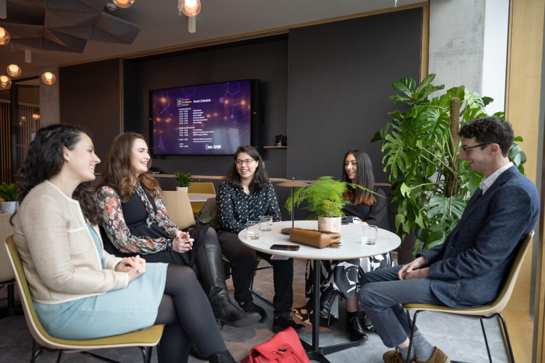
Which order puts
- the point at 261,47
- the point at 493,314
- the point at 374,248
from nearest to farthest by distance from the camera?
the point at 493,314
the point at 374,248
the point at 261,47

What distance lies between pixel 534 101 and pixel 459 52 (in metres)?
1.14

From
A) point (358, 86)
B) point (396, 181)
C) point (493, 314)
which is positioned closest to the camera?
point (493, 314)

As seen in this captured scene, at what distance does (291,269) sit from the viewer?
2.49 metres

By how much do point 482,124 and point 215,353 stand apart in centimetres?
164

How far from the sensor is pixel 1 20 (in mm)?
4801

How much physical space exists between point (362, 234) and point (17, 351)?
7.25 ft

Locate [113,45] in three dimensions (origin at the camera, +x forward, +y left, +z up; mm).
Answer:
(5738, 2723, 2318)

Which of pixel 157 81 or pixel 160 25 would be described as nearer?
pixel 160 25

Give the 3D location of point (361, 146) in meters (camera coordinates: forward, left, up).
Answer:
(4.44, -1.18, 0.46)

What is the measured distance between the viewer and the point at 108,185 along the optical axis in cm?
199

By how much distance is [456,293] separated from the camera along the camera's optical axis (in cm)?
153

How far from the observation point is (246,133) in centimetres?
532

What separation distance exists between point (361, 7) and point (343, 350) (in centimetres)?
388

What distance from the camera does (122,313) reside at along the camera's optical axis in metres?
1.28

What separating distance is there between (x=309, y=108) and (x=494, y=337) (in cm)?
336

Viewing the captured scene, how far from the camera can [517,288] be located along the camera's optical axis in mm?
2836

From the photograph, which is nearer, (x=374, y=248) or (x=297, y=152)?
(x=374, y=248)

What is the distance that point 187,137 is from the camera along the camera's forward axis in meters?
5.88

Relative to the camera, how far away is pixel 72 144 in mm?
1370

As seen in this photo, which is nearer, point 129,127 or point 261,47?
point 261,47

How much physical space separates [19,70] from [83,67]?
5.90 ft

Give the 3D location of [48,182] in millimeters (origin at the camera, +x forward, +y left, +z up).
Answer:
(1290, 861, -4)
